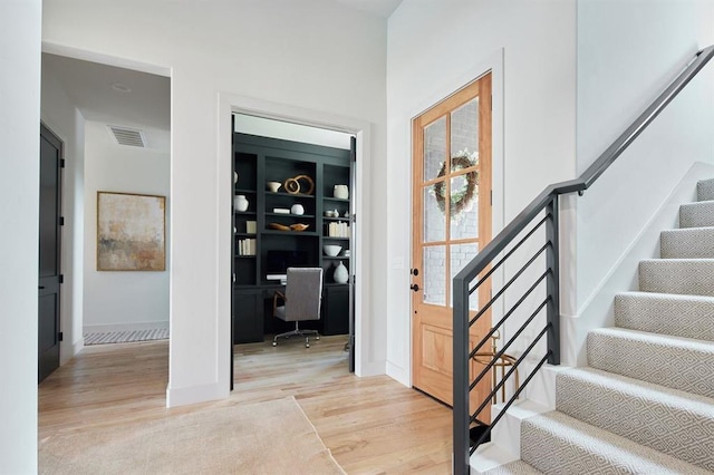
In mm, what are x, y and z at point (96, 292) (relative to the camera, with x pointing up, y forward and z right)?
(-837, 5586, -3950)

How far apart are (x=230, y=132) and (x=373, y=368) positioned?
2419 millimetres

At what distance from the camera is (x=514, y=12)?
225 cm

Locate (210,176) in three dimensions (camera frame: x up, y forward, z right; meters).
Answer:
(0.47, 2.87, -1.14)

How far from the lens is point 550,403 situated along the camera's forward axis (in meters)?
1.78

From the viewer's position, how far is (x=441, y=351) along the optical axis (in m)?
2.81

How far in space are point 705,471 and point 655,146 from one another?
1776mm

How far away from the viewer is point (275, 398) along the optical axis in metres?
2.86

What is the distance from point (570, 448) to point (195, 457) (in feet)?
6.08

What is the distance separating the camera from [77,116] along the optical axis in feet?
14.6

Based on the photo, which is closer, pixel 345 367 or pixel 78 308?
pixel 345 367

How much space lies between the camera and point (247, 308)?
4730mm

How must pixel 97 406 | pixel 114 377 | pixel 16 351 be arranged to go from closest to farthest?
1. pixel 16 351
2. pixel 97 406
3. pixel 114 377

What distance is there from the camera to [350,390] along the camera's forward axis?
3.02 m

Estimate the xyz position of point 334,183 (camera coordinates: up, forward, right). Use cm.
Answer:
(89, 603, -37)

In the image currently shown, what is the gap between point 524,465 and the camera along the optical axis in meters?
1.62

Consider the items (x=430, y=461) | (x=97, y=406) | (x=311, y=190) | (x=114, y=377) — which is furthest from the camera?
(x=311, y=190)

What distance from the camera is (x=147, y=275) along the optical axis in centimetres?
586

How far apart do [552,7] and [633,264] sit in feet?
4.90

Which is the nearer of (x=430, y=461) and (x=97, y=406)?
(x=430, y=461)

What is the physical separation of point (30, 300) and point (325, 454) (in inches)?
61.5

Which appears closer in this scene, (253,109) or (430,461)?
(430,461)

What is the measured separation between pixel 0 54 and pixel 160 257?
5.29m
